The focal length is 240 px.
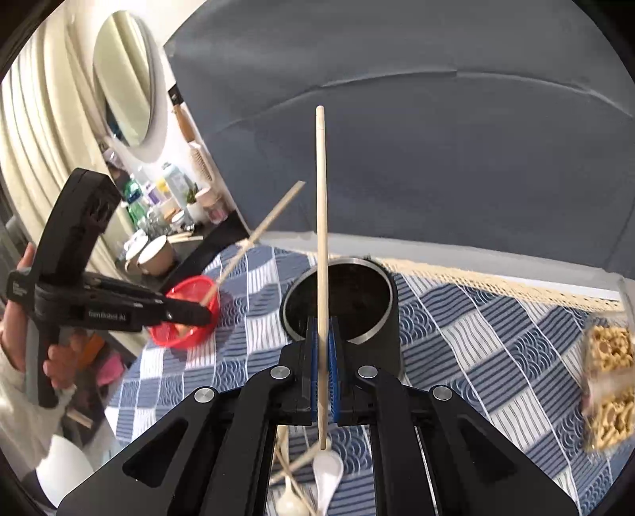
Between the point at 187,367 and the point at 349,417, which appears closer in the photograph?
the point at 349,417

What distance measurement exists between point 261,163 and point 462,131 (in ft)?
1.342

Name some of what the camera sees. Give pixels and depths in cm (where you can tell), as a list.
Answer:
- black cylindrical utensil holder [342,305]: 26.7 cm
- round mirror [122,74]
- blue-and-white checked tablecloth [475,345]: 27.5 cm

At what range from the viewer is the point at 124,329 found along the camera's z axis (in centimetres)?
11.3

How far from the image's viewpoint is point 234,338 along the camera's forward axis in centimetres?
41.5

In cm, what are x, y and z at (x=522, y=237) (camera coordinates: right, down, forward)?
(36.2, -4.5, 31.6)

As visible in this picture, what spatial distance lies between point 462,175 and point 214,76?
520 mm

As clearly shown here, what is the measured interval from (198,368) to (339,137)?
48.0 cm

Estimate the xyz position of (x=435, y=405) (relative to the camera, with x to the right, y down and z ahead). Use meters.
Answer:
(0.038, 0.045, 0.062)

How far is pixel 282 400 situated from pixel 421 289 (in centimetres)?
35.7

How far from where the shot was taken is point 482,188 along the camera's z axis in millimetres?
308

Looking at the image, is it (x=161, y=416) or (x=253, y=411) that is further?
(x=161, y=416)

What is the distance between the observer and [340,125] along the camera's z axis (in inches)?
14.07

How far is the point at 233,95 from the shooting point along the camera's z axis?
0.396m

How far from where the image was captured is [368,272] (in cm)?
23.1

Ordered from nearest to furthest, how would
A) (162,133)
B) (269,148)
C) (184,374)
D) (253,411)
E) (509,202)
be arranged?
(253,411)
(509,202)
(184,374)
(269,148)
(162,133)

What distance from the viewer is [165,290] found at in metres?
0.524

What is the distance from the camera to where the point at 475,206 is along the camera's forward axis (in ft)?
1.103
